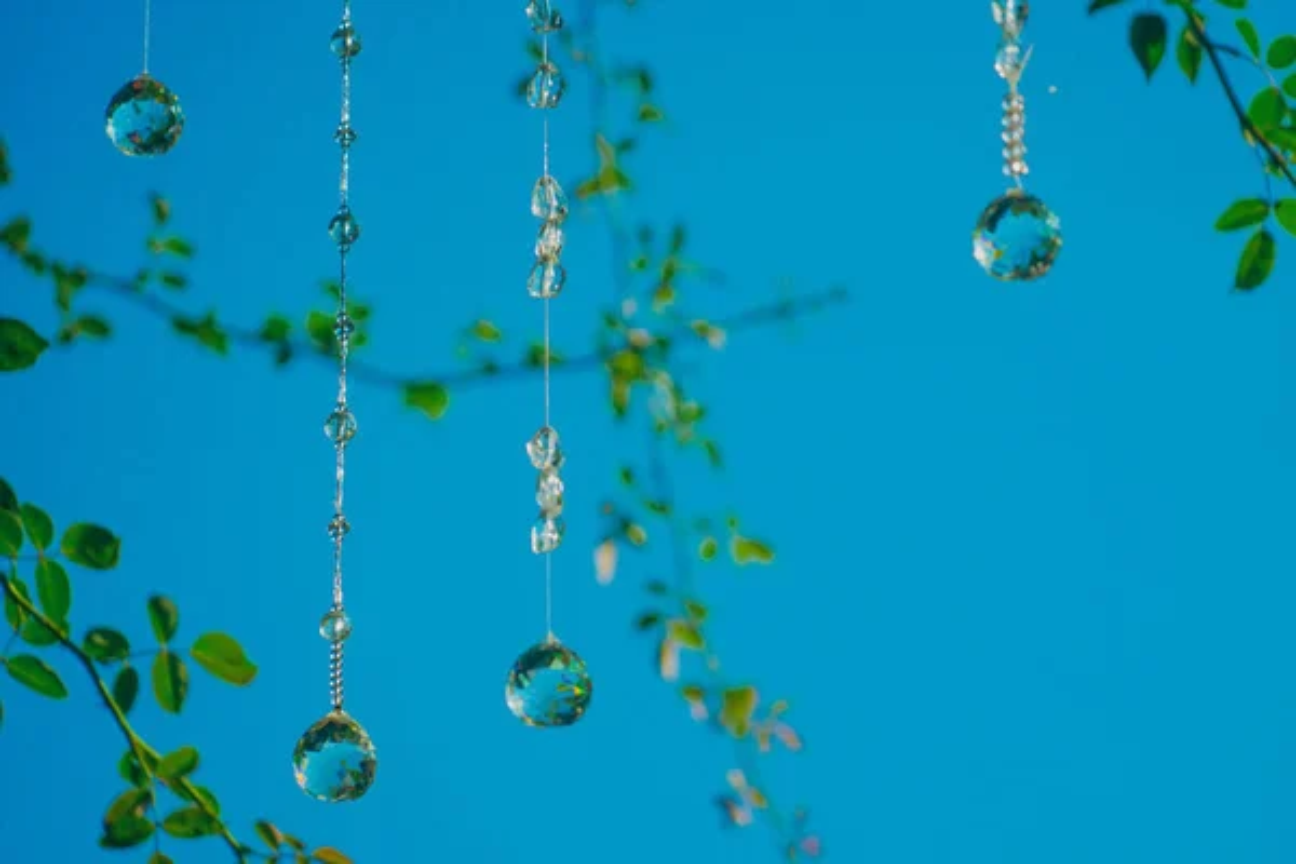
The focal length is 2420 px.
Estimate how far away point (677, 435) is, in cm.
115.8
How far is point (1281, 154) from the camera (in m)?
0.861
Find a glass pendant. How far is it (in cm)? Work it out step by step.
Position in the image: (143, 117)
Opposite edges: (137, 154), (150, 76)
Size in pixels = √((150 − 137)² + (154 − 76)²) = 79 px
True size ≈ 2.9 cm
Distance from the camera = focal length × true size ÷ size in pixels = 2420 × 2.9 ÷ 79 = 88.8 cm
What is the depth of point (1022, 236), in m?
0.766
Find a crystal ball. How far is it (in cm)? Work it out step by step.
Position in the image: (549, 685)
Opposite edges: (521, 720), (575, 653)
Size in pixels = √((575 − 521)² + (720 − 653)²) = 86 px
True size ≈ 3.0 cm
Distance from the camera = focal length × true size ÷ size in pixels = 2420 × 3.0 ÷ 86 = 84.4 cm
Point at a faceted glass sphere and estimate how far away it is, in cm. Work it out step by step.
Position in the image: (335, 759)
Opposite edges: (331, 802), (340, 711)
Size in pixels = √((340 − 331)² + (802 − 711)²) = 91 px
True size ≈ 3.3 cm
Distance from the camera = focal length × true size ÷ size in pixels = 2420 × 3.3 ÷ 91 = 87.8 cm
